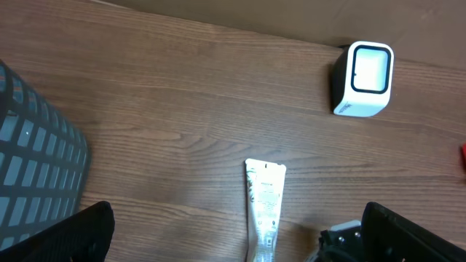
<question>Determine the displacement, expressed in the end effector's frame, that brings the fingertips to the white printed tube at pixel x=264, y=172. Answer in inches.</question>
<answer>Move 2.1 inches right, 6.9 inches down and 10.8 inches forward.</answer>
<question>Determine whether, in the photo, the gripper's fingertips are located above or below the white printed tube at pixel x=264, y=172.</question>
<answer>The gripper's fingertips appear below the white printed tube at pixel x=264, y=172 in the photo.</answer>
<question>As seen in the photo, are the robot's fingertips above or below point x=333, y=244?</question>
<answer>In the photo, the robot's fingertips are above point x=333, y=244.</answer>
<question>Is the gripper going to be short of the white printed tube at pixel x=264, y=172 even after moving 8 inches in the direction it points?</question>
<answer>yes</answer>
